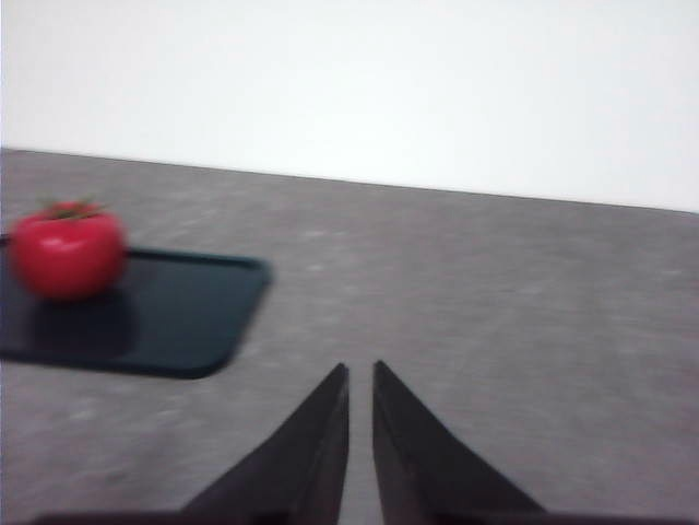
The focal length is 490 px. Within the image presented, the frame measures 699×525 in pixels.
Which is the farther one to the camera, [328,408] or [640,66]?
[640,66]

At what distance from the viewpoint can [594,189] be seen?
709 mm

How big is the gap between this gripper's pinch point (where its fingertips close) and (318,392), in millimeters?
21

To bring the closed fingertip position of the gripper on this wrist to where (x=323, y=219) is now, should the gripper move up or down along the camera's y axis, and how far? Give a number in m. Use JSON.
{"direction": "up", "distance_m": 0.079}

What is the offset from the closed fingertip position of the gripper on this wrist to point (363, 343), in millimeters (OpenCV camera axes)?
(3, 33, 250)

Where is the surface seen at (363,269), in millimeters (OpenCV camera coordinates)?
(5, 8, 481)

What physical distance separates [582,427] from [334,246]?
0.292 meters

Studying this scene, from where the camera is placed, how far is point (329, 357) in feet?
1.169

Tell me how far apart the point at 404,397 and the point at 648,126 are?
0.712 meters

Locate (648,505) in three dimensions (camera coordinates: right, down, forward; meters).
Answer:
(0.156, 0.132, 0.266)

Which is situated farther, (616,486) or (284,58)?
(284,58)

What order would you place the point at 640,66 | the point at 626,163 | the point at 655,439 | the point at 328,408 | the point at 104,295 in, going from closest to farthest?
1. the point at 328,408
2. the point at 655,439
3. the point at 104,295
4. the point at 640,66
5. the point at 626,163

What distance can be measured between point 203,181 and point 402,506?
2.095ft

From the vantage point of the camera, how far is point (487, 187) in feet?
2.355

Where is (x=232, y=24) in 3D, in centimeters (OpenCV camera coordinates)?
(-16.5, -30.9, 64.6)

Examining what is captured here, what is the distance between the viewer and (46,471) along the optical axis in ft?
0.833

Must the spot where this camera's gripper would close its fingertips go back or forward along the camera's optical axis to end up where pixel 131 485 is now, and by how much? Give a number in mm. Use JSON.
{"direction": "forward", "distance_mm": 129}

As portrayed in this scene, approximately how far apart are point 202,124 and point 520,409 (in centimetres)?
58.1

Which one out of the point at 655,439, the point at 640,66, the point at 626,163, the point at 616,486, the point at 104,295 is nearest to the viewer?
the point at 616,486

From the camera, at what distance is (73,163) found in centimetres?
68.5

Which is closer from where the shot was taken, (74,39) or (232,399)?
(232,399)

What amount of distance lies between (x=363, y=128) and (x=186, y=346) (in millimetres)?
443

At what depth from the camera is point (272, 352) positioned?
35.6 cm

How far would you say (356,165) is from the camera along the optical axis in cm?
71.7

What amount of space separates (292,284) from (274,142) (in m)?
0.334

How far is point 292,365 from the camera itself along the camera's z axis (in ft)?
1.130

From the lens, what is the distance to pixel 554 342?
15.63 inches
